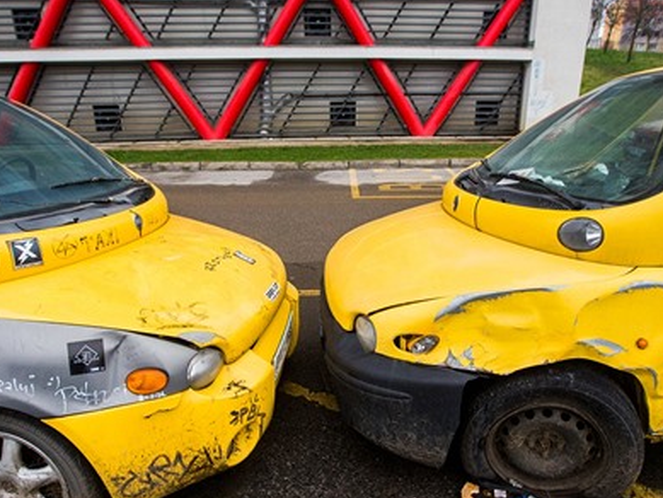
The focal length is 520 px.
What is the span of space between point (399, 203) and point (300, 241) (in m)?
2.41

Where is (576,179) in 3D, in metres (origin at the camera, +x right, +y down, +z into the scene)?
(1.16, -0.32, 2.45)

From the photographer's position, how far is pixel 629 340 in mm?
1947

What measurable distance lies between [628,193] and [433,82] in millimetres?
14338

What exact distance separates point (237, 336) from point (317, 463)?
2.69 ft

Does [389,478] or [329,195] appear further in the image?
[329,195]

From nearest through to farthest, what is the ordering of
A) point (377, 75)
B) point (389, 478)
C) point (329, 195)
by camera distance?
point (389, 478)
point (329, 195)
point (377, 75)

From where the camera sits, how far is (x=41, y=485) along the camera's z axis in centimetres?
196

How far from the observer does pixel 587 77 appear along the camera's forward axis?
2735cm

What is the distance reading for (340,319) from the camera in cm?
236

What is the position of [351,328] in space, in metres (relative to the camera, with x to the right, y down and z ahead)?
(0.09, 0.35, 2.27)

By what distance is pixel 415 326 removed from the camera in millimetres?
2053

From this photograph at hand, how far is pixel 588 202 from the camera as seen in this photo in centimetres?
222

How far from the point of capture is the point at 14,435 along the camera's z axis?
74.6 inches

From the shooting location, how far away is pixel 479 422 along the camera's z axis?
2.09 metres

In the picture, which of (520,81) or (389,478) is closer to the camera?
(389,478)

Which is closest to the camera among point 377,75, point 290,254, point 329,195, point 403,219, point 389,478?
point 389,478

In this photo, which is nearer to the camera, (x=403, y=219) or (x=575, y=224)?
(x=575, y=224)

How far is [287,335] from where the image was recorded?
8.73 ft

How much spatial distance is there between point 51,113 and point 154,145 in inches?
125

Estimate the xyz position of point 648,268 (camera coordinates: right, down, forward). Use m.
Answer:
(1.22, 0.08, 1.98)

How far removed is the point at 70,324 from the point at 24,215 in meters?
0.72

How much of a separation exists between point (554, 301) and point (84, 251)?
2.01 metres
